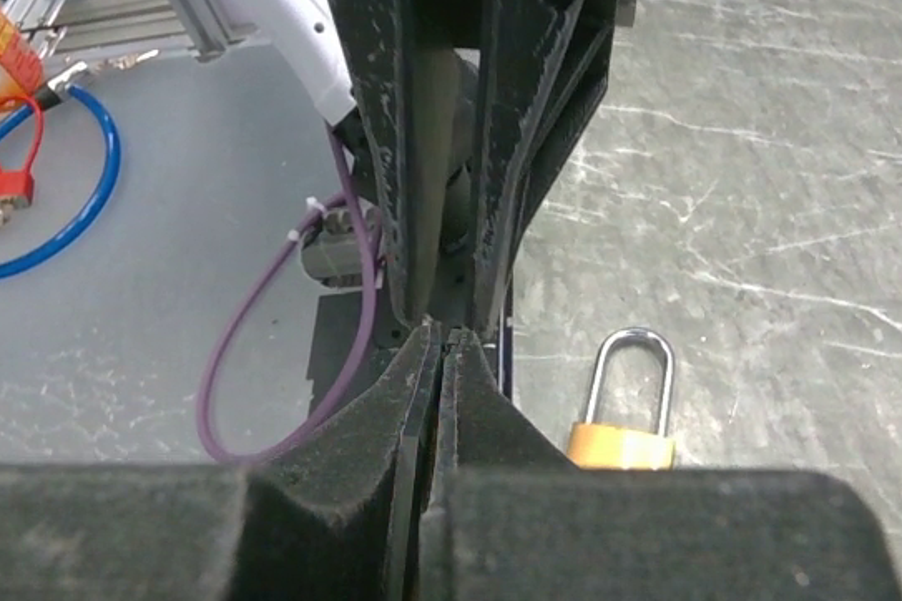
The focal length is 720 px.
Suppose the brass padlock gets flicked horizontally so it leaves the picture as soon as possible. Does it go right or left? -> right
Suppose someone pokes the brass padlock so it slides right in the picture; does it go away from the centre or toward the centre of the frame? -> away from the centre
